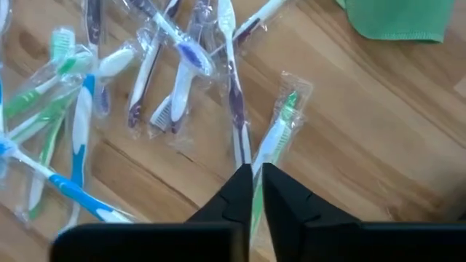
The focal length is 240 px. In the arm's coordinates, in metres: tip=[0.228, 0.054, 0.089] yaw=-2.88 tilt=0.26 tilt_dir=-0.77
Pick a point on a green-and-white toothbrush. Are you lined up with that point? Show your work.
Green-and-white toothbrush: at (277, 138)
Where the gripper would land: (265, 138)
Gap right in the picture: about 0.010 m
Gap up in the picture: about 0.000 m
Picture right, in the arm's axes = (cos(yaw), sin(yaw)) = (cos(-2.88), sin(-2.88)) = (-0.966, -0.259)
Picture up, in the arm's axes = (-sin(yaw), cos(yaw)) = (0.259, -0.966)
Move = gap right * picture right + gap up * picture up = 0.010 * (-0.966, -0.259) + 0.000 * (0.259, -0.966) = (-0.010, -0.003) m
New position = tip + move = (0.228, 0.054) + (-0.010, -0.003) = (0.218, 0.051) m
Distance to move = sqrt((-0.010)^2 + (-0.003)^2) = 0.010 m
Lined up (within 0.02 m)? 0.010 < 0.02, so yes
